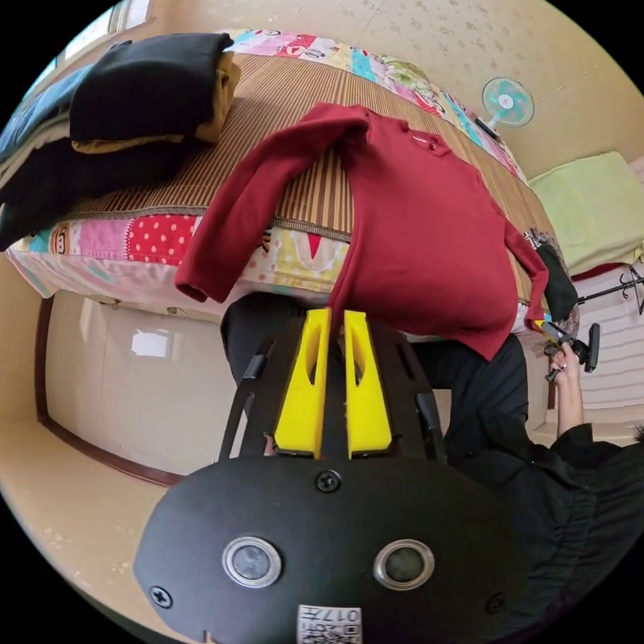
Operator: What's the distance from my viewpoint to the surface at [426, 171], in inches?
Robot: That's 16.3 inches.
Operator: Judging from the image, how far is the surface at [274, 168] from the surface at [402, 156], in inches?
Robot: Estimated: 13.8 inches.
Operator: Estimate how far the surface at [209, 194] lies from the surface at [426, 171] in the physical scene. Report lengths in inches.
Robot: 19.6 inches or so.
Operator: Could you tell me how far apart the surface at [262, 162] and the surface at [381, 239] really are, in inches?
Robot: 8.9 inches
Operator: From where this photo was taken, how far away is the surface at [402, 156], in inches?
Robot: The surface at [402, 156] sits about 15.8 inches away.
